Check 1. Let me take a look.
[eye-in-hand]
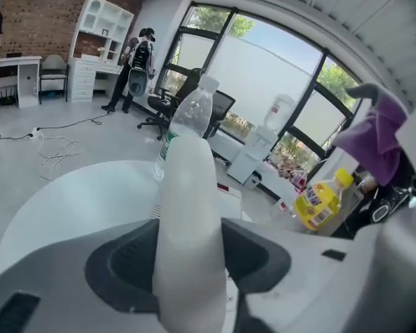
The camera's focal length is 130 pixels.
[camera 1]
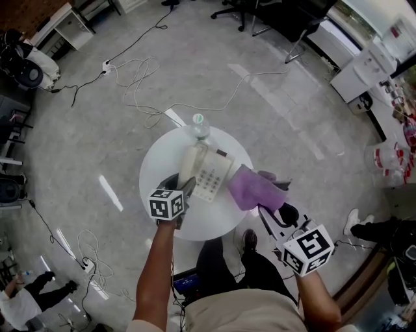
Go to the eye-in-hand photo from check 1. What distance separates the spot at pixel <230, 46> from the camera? 1.7 meters
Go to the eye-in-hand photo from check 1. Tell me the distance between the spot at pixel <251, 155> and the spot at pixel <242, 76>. 1.4 meters
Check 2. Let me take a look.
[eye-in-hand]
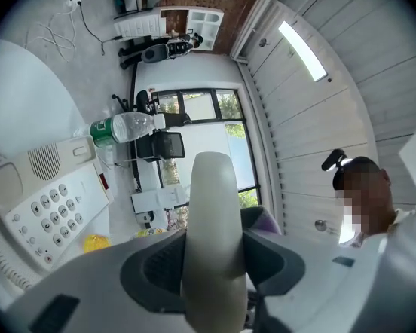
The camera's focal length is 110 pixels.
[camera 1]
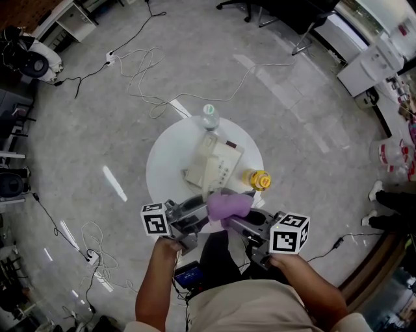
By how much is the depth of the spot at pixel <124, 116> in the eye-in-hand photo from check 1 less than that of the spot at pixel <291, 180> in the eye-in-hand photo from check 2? 0.3 meters
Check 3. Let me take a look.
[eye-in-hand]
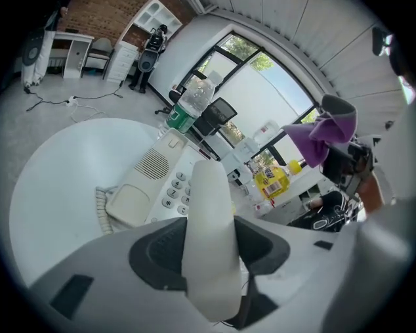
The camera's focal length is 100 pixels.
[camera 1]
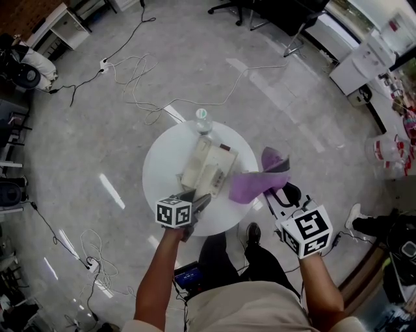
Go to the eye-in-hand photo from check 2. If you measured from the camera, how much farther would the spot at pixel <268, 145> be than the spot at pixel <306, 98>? 1.0 meters
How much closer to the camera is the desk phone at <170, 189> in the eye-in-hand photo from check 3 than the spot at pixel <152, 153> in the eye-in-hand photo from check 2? 1.5 meters
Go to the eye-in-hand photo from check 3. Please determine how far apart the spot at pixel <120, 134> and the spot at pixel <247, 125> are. 2.3 meters
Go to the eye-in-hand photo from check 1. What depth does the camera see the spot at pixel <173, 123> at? 0.2 meters
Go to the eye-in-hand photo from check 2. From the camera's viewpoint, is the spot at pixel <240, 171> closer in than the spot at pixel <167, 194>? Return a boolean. False
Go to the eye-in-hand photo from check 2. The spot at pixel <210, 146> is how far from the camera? 2.6 meters
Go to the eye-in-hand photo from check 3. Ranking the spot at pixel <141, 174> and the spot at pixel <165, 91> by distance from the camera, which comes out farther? The spot at pixel <165, 91>
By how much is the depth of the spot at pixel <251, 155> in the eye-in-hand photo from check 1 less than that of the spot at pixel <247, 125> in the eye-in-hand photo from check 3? 0.3 meters
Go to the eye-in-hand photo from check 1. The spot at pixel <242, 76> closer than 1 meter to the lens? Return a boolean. False
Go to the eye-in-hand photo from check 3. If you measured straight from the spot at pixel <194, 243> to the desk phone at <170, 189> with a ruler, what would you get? 0.1 meters
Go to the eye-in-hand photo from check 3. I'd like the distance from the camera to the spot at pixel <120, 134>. 0.2 meters
